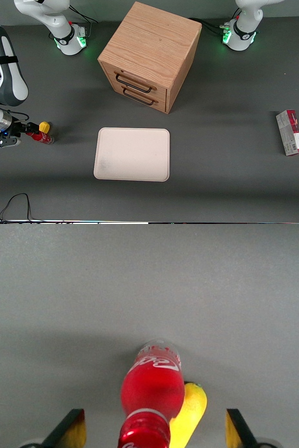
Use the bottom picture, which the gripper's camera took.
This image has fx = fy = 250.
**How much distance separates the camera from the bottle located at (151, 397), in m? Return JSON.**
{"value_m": 0.165}

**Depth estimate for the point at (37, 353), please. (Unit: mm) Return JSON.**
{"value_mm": 310}

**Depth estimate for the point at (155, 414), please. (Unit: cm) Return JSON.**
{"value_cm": 13.1}

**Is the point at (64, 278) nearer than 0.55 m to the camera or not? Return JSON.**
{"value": true}

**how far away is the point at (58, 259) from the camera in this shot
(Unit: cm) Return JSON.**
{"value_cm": 29.1}

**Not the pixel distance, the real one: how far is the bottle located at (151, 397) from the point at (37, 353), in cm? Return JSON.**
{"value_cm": 19.9}

